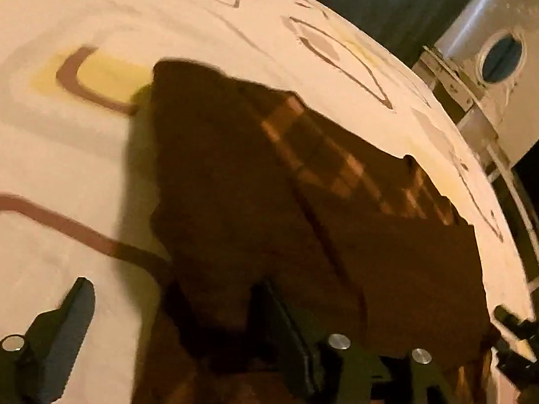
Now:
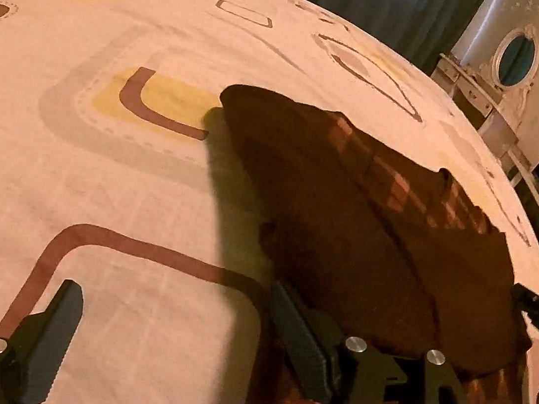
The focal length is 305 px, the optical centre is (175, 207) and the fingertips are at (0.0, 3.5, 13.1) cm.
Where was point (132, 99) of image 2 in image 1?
[68, 76]
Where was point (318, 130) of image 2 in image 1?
[257, 107]
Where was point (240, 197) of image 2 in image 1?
[154, 171]
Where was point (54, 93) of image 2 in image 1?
out of view
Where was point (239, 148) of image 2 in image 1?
[156, 122]
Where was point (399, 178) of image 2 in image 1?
[352, 161]
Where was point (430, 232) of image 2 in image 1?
[377, 219]
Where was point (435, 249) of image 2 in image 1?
[376, 236]
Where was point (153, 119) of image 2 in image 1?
[85, 95]
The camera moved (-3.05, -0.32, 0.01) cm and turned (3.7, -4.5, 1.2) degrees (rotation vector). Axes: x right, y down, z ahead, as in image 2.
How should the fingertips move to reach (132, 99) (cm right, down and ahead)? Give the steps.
Match in image 1: (68, 76)
Lens distortion: too large to triangulate
Estimated depth ~ 19.2 cm
Right of the camera ~ -2.9 cm
Down from the camera ~ -7.1 cm
Offset = (right, down, depth) - fingertips = (-2.9, -7.1, 19.2) - (0.0, 3.5, 13.1) = (-2.9, -10.6, 6.1) cm
Between the fingers? no
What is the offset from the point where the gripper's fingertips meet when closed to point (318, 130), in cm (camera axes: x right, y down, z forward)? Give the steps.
Match in image 1: (257, 107)
Lens distortion: too large to triangulate
Estimated depth ~ 20.5 cm
Right of the camera ~ 10.7 cm
Down from the camera ~ -5.7 cm
Offset = (right, down, depth) - fingertips = (10.7, -5.7, 20.5) - (0.0, 3.5, 13.1) = (10.7, -9.2, 7.4) cm
Between the fingers? no
